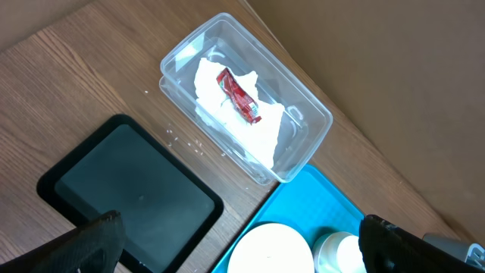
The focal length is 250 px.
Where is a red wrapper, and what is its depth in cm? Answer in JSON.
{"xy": [245, 103], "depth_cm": 52.9}
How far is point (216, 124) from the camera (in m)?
0.491
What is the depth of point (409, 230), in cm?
64.5
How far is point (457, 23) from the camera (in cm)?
35.9
